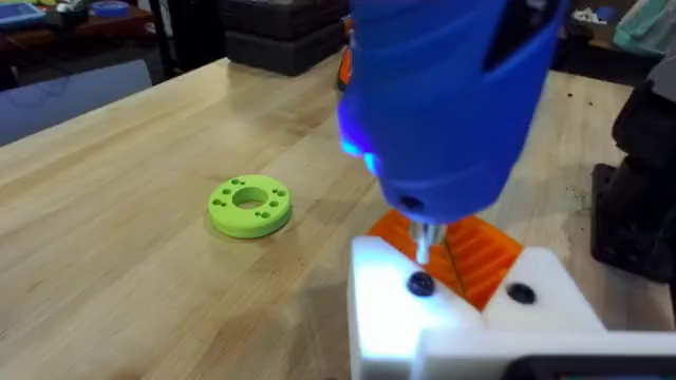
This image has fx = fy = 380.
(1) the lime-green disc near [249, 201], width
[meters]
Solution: Just about 0.085m.
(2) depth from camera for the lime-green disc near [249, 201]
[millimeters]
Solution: Roughly 438mm from the viewpoint.
